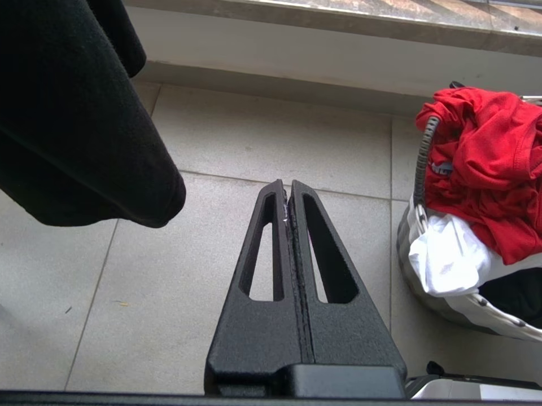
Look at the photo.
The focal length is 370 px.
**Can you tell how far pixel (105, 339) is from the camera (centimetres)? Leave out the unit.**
69.7

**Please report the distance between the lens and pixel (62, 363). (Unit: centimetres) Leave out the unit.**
67.5

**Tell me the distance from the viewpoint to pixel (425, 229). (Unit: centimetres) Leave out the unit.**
48.2

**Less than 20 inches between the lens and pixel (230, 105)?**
No

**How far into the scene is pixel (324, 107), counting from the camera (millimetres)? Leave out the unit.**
936

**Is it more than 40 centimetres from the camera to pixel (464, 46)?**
Yes

